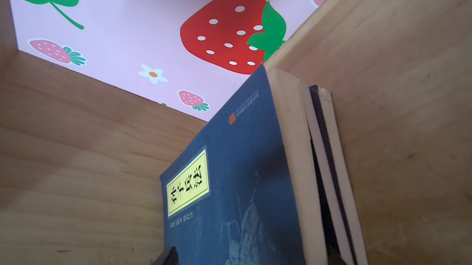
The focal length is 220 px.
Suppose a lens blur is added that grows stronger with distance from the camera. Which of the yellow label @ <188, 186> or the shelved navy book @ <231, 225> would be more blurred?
the yellow label
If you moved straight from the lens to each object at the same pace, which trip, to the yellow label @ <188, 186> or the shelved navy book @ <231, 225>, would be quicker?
the shelved navy book
